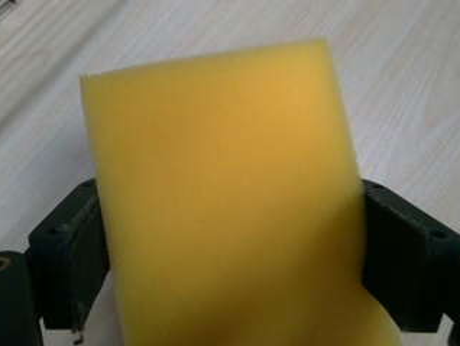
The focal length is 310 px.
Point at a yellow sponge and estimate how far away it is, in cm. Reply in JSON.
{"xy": [226, 201], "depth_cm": 7.7}
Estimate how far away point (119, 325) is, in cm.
13.0
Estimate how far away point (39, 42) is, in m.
0.143
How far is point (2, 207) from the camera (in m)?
0.132
